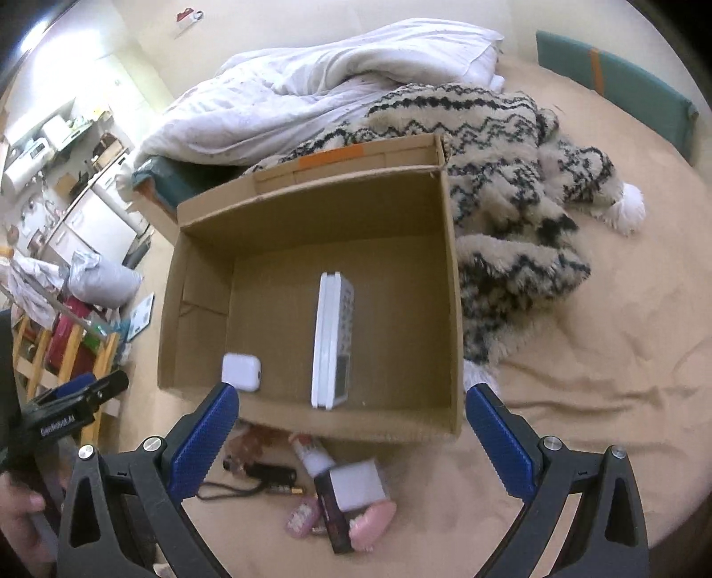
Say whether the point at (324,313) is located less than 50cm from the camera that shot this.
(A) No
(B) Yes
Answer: B
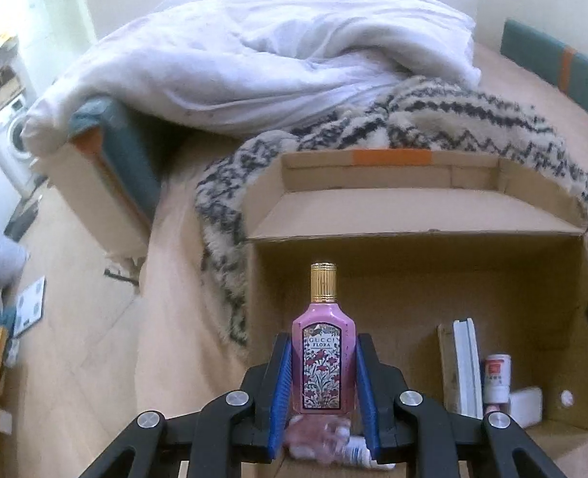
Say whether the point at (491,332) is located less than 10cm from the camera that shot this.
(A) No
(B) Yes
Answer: A
